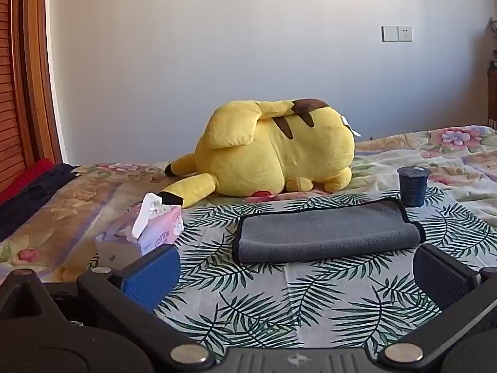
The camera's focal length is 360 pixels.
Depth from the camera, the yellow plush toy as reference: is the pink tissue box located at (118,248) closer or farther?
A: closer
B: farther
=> A
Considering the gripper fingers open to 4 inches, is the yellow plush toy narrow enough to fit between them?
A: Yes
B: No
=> B
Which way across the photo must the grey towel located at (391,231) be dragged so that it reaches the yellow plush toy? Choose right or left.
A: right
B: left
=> B
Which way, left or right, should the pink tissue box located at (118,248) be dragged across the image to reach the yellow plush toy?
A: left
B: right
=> B
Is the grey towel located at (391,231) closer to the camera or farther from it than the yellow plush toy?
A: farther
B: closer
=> B
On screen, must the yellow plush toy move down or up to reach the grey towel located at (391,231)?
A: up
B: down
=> B
